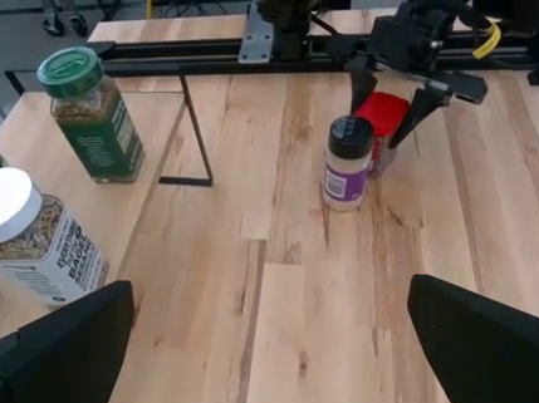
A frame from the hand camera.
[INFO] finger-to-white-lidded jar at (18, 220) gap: 16.7 centimetres
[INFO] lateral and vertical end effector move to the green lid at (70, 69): left: 12.5 centimetres / up: 6.4 centimetres
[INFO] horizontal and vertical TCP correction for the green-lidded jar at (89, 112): left: 11.7 centimetres / up: 3.5 centimetres
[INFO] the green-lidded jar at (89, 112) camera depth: 29.6 centimetres
